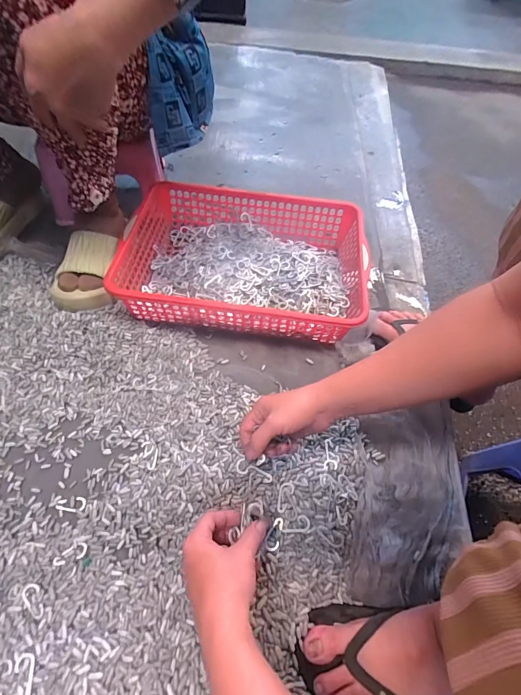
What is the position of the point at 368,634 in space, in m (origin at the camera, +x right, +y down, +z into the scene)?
(0.114, 0.302, 0.382)

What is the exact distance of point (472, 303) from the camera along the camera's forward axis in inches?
13.29

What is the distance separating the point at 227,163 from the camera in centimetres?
93.5

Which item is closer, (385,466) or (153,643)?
(153,643)

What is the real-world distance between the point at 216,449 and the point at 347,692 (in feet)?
0.951

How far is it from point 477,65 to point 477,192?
3.510 ft

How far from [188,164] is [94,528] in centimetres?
82.1

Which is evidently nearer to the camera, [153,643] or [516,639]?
[516,639]

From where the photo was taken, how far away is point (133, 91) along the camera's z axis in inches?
19.97

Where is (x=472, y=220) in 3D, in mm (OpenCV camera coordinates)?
(633, -377, 1083)

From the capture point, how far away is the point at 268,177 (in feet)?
3.051

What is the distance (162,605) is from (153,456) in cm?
17.3

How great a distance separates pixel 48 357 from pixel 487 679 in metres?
0.598

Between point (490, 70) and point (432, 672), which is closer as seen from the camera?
point (432, 672)

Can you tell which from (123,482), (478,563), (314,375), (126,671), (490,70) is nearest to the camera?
(478,563)

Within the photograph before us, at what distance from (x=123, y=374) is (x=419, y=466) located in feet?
1.499

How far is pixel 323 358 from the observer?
61.4 centimetres

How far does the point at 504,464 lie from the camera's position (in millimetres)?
552

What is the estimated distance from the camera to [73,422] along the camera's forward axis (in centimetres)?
52.7

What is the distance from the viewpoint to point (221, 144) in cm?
97.6

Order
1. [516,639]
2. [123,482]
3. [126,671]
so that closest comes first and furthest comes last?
[516,639] → [126,671] → [123,482]

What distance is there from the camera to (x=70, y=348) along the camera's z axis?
1.889ft

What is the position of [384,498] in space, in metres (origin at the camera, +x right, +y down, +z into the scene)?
(0.166, 0.202, 0.484)
